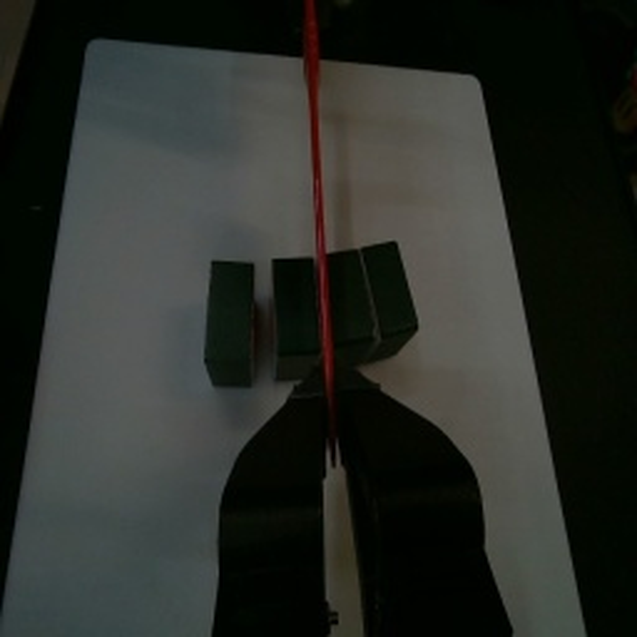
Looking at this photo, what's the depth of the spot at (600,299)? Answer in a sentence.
The camera's distance to the spot at (600,299) comes out to 22.7cm.
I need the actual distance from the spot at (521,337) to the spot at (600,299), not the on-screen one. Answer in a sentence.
The Euclidean distance from the spot at (521,337) to the spot at (600,299) measures 5.9cm.
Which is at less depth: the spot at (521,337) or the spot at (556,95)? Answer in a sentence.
Between the spot at (556,95) and the spot at (521,337), the nearer to the camera turns out to be the spot at (521,337).
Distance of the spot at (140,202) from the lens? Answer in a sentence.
Measured from the camera, the spot at (140,202) is 21.6cm away.
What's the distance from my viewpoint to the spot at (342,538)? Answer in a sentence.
The camera is separated from the spot at (342,538) by 17.4cm.
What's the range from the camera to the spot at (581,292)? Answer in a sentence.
The range from the camera to the spot at (581,292) is 22.8cm.
